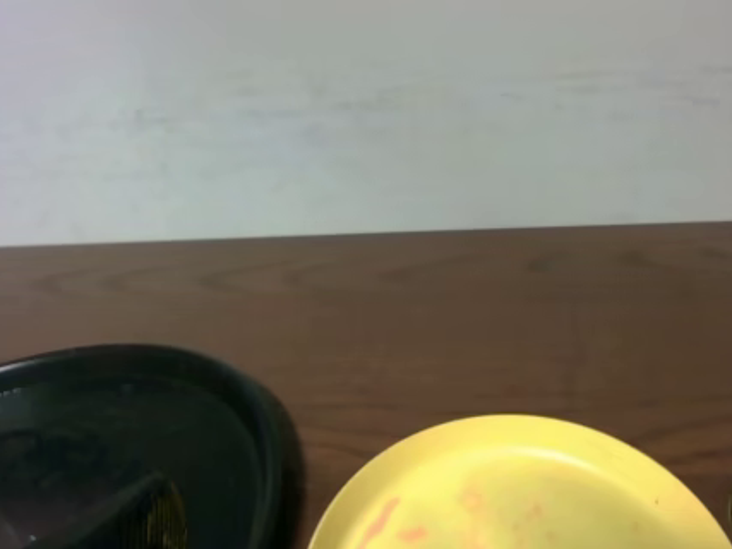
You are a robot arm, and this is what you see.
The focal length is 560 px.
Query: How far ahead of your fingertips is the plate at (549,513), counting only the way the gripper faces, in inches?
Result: 5.4 in
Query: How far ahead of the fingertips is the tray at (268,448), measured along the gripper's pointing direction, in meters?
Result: 0.191 m
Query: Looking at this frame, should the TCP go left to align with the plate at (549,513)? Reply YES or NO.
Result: NO
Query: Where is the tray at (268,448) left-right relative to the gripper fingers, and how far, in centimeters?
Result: 10.3 cm to the left
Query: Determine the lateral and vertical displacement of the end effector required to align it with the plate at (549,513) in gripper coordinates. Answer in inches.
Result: 2.1 in to the right and 5.4 in down
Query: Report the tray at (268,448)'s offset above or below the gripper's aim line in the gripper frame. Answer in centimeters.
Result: 14.1 cm down
